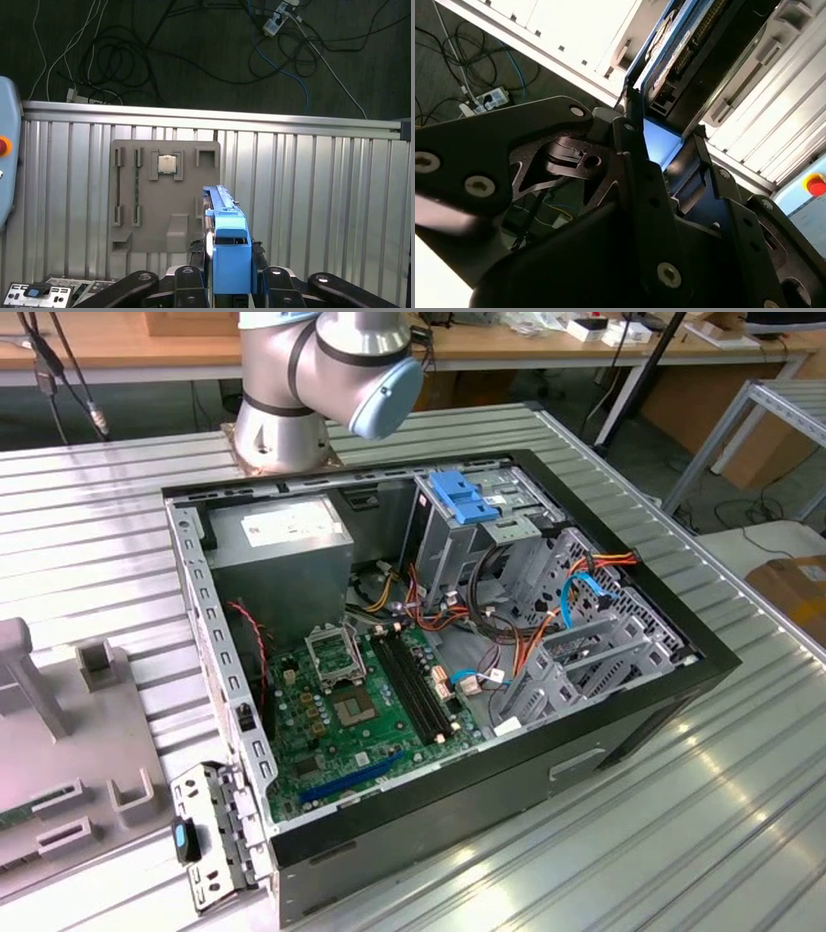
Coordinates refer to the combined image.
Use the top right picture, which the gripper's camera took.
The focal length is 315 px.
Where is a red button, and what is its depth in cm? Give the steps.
Position in the image: (816, 186)
Edge pixels: (809, 175), (821, 194)
Apparent size = sqrt((821 - 809)**2 + (194 - 175)**2) = 22 px
Actual size ~ 3.5 cm
Depth = focal length * actual size / apparent size = 315 * 3.5 / 22 = 50.1 cm
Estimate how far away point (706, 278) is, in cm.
7.7
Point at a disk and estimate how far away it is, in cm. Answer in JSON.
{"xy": [704, 45], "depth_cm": 13.2}
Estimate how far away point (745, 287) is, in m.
0.07
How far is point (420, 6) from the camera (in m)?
1.24
